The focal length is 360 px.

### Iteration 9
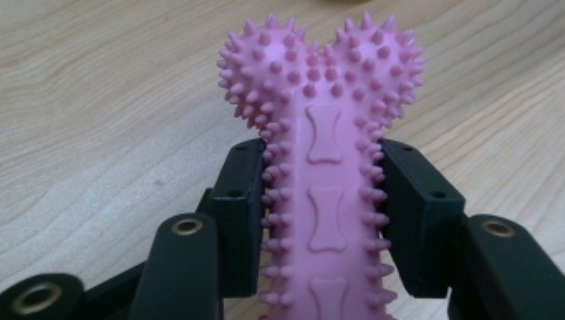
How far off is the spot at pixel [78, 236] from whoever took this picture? 13.5 centimeters.
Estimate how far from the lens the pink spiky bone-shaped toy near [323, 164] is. Around 7.7 centimeters.
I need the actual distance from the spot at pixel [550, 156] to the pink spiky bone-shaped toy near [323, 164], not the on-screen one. Straight line: 14.4 centimeters.

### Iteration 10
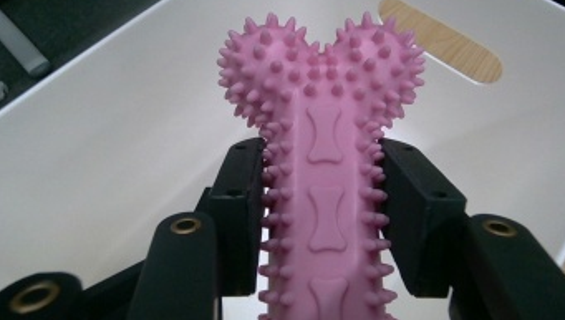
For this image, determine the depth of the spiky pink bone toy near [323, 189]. The camera is 7.7 centimeters from the spiky pink bone toy near [323, 189].
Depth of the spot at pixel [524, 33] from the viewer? 17.1 centimeters.
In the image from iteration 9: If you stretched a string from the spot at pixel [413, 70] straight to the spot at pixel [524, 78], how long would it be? Best guess: 13.2 centimeters.
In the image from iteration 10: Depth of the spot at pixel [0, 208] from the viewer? 16.1 centimeters, roughly.

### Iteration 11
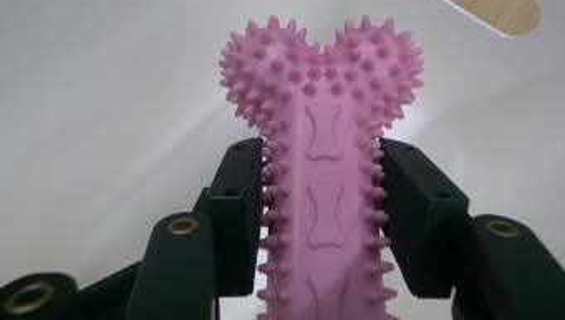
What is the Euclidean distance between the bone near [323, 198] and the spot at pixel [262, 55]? Around 3.8 centimeters, point to point.

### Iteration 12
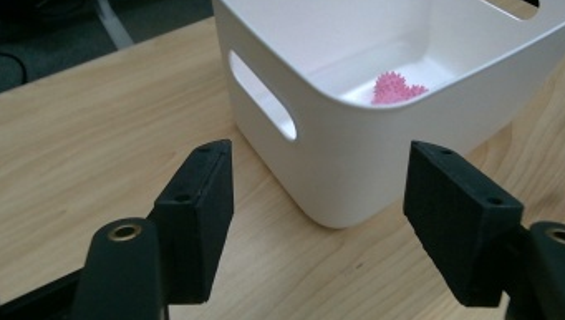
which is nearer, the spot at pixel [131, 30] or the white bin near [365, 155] The closer one is the white bin near [365, 155].
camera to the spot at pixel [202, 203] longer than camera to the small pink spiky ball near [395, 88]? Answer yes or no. no
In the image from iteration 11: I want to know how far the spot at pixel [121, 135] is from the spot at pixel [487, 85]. approx 20.7 centimeters
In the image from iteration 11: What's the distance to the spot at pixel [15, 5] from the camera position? Close to 12.1 centimeters.
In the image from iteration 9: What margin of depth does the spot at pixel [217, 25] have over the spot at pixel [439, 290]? Around 10.0 centimeters, I think.
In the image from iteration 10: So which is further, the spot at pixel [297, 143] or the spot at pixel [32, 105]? Looks like the spot at pixel [32, 105].
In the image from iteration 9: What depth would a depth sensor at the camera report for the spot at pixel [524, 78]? Close to 17.9 centimeters.
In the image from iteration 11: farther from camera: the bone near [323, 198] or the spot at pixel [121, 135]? The spot at pixel [121, 135] is the farther one.
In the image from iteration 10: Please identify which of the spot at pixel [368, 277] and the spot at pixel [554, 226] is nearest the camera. The spot at pixel [368, 277], it seems.
